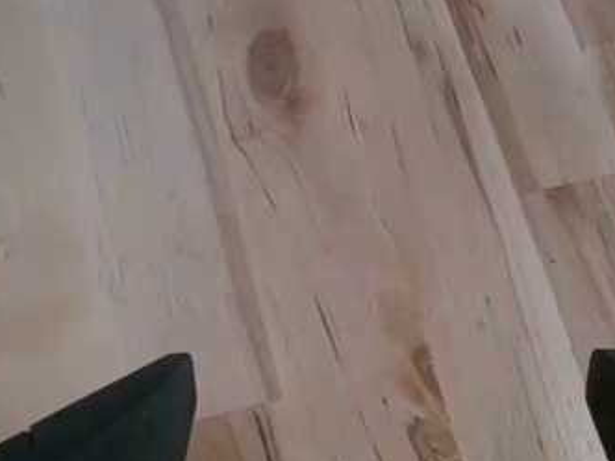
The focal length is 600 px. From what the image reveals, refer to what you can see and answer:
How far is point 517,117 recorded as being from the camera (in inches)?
7.87

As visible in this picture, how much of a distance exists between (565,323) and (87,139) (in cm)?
15.4

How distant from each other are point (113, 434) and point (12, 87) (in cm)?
14.4

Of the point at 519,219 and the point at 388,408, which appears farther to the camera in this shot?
the point at 519,219

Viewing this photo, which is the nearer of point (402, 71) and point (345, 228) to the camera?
point (345, 228)

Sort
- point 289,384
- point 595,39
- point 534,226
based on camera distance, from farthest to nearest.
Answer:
point 595,39, point 534,226, point 289,384

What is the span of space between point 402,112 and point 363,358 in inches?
3.20

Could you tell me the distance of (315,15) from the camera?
0.673ft

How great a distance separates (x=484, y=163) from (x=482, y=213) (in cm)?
1.7

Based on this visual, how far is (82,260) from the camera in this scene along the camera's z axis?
17.1 centimetres

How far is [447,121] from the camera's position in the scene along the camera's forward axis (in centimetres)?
19.7

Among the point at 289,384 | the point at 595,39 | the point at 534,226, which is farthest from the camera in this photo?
the point at 595,39

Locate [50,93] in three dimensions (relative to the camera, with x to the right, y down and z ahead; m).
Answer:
(-0.076, -0.041, 0.187)

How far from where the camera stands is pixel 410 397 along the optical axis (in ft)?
0.544

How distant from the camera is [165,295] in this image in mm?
170

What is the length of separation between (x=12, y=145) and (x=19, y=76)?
2.3cm

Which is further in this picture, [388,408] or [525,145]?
[525,145]

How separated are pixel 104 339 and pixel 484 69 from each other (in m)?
0.149

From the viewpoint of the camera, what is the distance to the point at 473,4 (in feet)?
0.701

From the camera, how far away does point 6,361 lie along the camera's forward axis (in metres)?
0.160

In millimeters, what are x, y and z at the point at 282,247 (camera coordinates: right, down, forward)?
(-7, 5, 177)

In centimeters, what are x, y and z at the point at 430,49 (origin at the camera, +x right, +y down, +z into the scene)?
(4.2, -6.1, 20.5)

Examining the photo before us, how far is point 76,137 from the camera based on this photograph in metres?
0.183
